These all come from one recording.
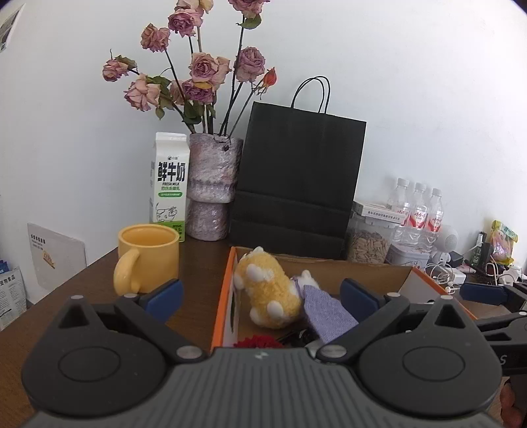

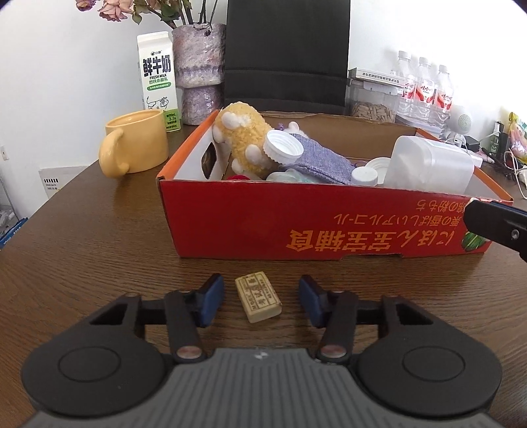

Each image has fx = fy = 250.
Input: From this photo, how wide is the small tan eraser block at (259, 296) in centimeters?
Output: ~2.3 centimetres
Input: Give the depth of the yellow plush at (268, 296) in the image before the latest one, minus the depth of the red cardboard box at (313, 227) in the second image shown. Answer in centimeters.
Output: 10.8 centimetres
